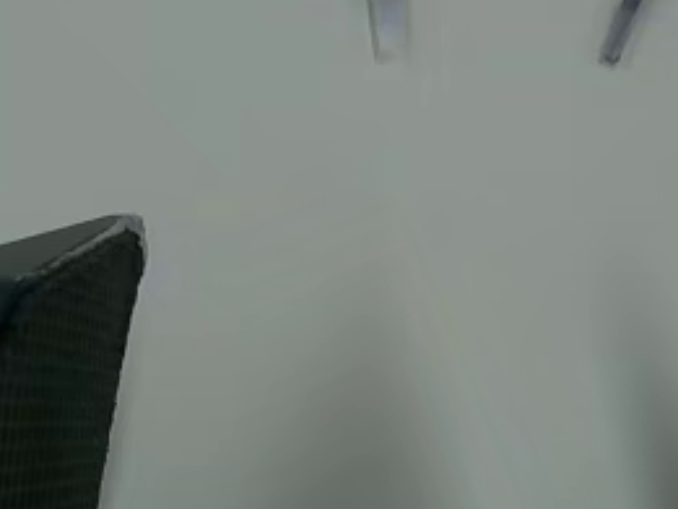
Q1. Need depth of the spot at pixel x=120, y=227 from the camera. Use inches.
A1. About 3.9 in.

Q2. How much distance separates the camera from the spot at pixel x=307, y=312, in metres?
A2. About 0.156 m.

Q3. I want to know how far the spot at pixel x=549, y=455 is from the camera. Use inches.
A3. About 5.5 in.

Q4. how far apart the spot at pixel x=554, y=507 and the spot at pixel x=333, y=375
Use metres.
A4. About 0.035 m.

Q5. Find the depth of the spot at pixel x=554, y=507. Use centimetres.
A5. About 13.5 cm.

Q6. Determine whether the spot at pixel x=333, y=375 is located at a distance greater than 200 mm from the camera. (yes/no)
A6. No.

